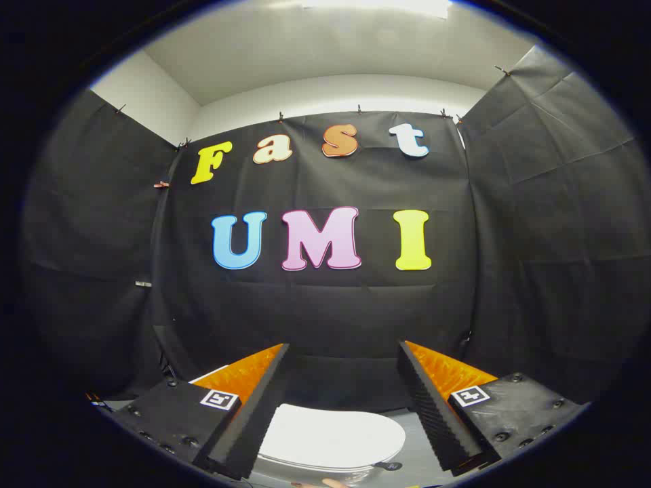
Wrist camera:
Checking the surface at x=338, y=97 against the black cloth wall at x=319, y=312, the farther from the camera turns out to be the surface at x=338, y=97.
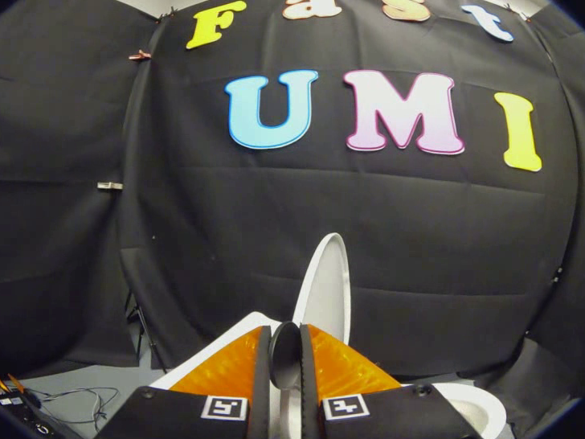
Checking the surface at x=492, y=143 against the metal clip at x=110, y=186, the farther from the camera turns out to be the metal clip at x=110, y=186.
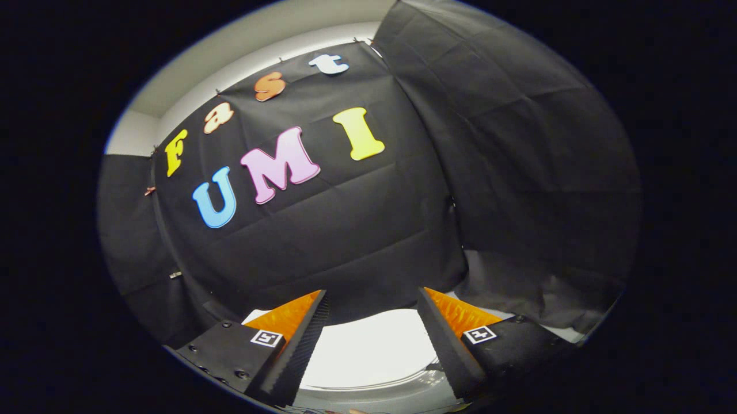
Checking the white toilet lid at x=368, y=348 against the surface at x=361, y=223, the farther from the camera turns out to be the surface at x=361, y=223.
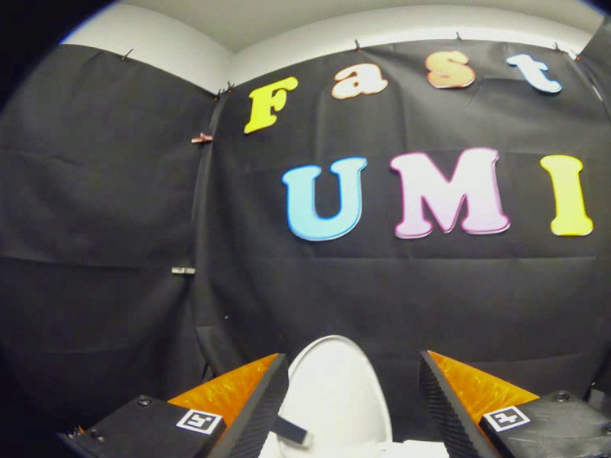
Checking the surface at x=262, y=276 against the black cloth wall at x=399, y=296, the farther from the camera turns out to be the surface at x=262, y=276.
